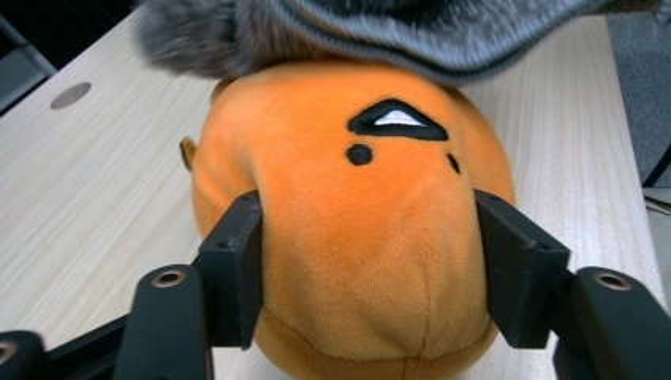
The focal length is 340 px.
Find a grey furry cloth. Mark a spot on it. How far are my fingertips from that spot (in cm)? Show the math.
Where the fingertips would meet: pixel (364, 213), depth: about 11.4 cm
Grey furry cloth: pixel (454, 40), depth: about 11.9 cm
Forward = object depth - fingertip depth = 11.9 - 11.4 = 0.5 cm
Right of the fingertips: about 3.2 cm
Down from the fingertips: about -5.9 cm
Straight-line distance = sqrt(forward^2 + right^2 + down^2) = sqrt(0.5^2 + 3.2^2 + (-5.9)^2) = 6.7 cm
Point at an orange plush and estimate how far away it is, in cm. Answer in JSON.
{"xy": [364, 149], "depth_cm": 8.3}
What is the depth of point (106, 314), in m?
0.196
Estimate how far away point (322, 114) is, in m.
0.108
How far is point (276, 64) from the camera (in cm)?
12.2
